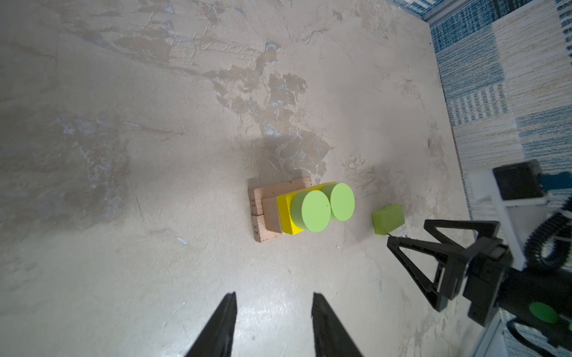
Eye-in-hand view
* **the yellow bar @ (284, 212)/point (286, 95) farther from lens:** Point (286, 95)
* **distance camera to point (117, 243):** 15 centimeters
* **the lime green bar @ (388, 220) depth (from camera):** 31 centimeters
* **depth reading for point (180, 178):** 18 centimeters
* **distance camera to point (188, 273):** 17 centimeters
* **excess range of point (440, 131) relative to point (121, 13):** 30 centimeters
